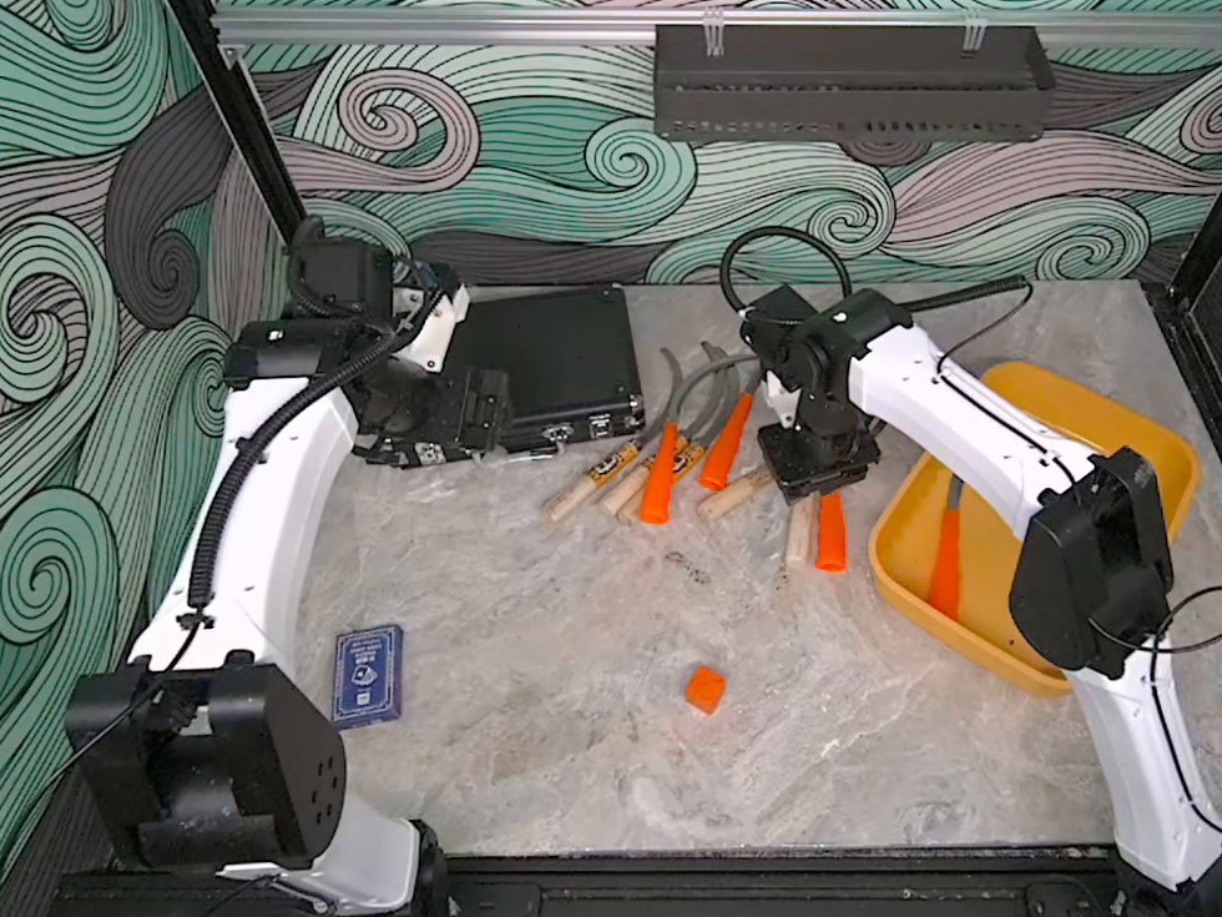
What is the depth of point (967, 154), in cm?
112.4
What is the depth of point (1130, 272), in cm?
127.0
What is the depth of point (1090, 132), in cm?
109.8
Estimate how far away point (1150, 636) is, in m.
0.60
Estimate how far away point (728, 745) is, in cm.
85.1
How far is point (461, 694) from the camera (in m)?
0.88
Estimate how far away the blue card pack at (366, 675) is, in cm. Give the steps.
Opposite edges: (366, 623), (366, 727)
True size ≈ 10.0 cm
Size in the image = 727 - 623 = 104 px
Focal length ≈ 910 px
Distance from the camera = focal length * true size / size in the image = 910 * 10.0 / 104 = 87.5 cm
